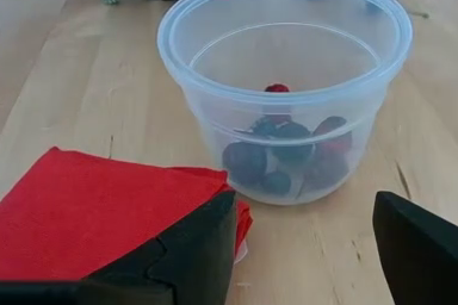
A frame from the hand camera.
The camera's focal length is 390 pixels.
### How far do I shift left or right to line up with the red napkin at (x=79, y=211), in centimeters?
9.3cm left

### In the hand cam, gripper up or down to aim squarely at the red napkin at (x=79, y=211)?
down

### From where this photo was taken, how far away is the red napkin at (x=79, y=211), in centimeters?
~16.4cm

